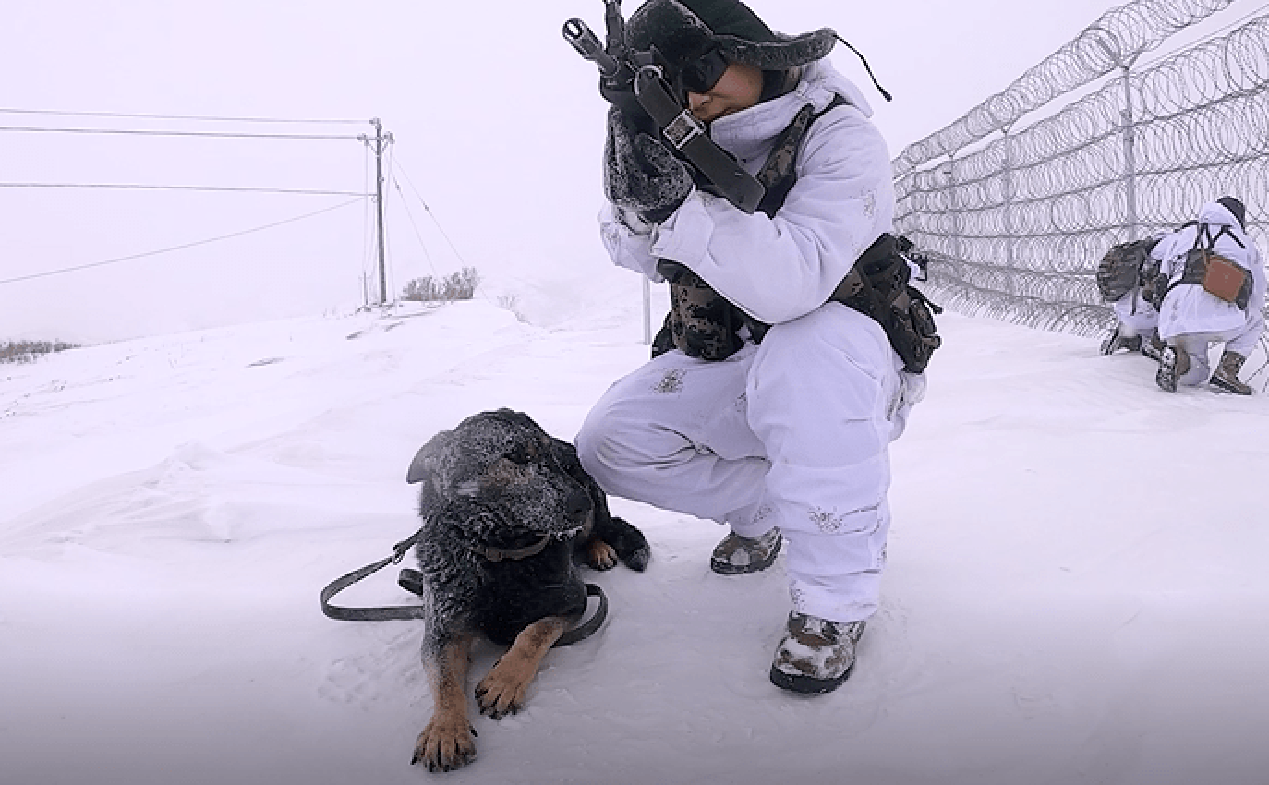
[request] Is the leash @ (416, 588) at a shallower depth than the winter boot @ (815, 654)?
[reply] No.
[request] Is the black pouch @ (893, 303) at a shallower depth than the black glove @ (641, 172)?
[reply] No.
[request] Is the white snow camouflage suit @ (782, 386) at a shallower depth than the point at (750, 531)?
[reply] Yes.
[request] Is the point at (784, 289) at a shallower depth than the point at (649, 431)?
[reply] Yes.
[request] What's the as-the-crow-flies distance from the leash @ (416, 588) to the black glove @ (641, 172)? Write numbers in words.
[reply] Three feet.
